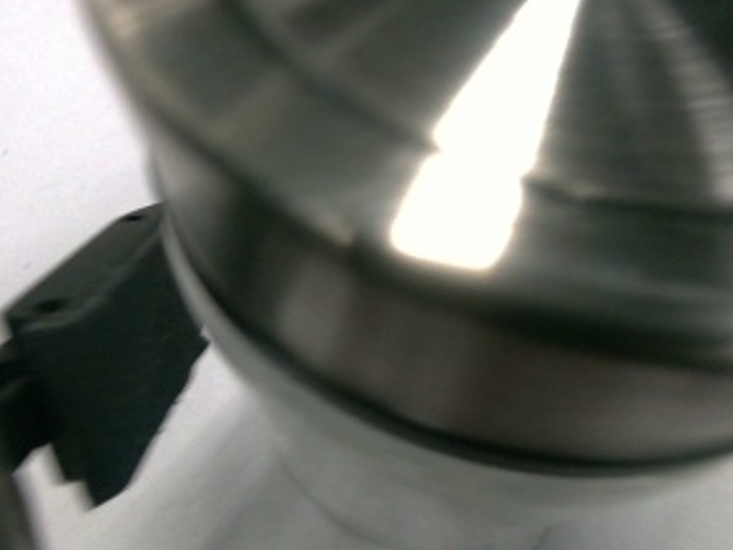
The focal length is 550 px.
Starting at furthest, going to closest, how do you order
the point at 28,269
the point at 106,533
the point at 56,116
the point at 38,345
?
the point at 56,116
the point at 28,269
the point at 106,533
the point at 38,345

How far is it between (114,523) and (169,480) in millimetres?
13

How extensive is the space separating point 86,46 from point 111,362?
15.6cm

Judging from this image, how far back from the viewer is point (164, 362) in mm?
77

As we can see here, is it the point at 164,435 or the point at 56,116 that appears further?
the point at 56,116

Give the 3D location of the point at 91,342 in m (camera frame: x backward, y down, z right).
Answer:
(-0.066, 0.008, -0.032)

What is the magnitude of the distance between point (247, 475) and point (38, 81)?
0.140m

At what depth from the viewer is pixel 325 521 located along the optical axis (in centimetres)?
10.8

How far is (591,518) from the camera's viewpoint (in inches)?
4.32

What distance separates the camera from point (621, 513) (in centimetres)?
11.3

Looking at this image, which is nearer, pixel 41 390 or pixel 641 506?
pixel 41 390

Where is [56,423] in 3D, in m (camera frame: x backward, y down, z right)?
(-0.064, 0.017, -0.035)

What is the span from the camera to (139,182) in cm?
15.7

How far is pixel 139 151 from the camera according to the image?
163mm

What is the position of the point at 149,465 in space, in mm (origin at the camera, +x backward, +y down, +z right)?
(-120, 41, -46)

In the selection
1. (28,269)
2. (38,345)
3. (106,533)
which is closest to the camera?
(38,345)

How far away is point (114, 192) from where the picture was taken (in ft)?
0.510

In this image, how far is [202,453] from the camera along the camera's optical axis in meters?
0.121

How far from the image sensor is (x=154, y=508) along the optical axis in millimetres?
116

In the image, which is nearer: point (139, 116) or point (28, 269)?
point (28, 269)

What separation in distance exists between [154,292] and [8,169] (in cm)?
11.5

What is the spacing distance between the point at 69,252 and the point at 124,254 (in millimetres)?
86
